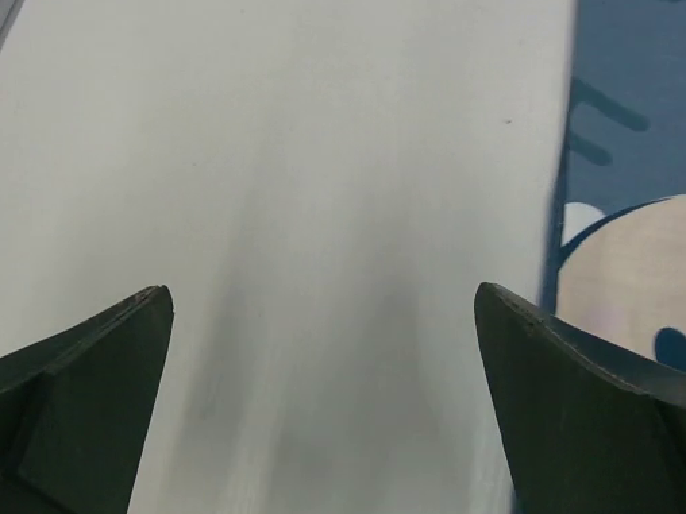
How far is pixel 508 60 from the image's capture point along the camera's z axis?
0.743 ft

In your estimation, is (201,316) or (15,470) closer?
(15,470)

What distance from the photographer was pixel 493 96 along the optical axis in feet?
0.73

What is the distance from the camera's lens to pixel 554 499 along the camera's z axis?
10.1 cm

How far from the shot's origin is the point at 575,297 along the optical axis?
192mm

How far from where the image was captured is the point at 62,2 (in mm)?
277

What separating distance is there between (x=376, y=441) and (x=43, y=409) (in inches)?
5.03

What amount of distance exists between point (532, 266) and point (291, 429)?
0.11 metres

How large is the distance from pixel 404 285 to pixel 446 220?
0.101 ft

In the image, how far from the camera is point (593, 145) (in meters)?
0.21

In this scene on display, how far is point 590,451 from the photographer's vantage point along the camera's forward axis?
87mm

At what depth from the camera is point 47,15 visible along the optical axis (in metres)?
0.28

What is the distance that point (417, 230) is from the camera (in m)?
0.21

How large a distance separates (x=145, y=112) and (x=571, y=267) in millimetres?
199

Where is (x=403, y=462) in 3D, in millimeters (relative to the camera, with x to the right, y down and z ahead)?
(20, 70, 185)

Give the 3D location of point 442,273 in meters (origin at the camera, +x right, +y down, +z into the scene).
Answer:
(0.037, 0.006, 0.202)

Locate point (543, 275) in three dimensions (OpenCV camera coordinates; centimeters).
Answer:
(7.3, 0.7, 19.7)

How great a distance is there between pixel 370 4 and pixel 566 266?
0.15m

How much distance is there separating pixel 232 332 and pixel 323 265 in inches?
1.74

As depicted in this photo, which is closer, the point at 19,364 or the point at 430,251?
the point at 19,364

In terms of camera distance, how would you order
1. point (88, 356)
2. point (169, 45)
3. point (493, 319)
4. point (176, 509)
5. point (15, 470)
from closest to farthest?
1. point (15, 470)
2. point (88, 356)
3. point (493, 319)
4. point (176, 509)
5. point (169, 45)

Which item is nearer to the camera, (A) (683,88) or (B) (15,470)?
(B) (15,470)

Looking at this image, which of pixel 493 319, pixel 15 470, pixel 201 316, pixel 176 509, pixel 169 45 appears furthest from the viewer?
pixel 169 45
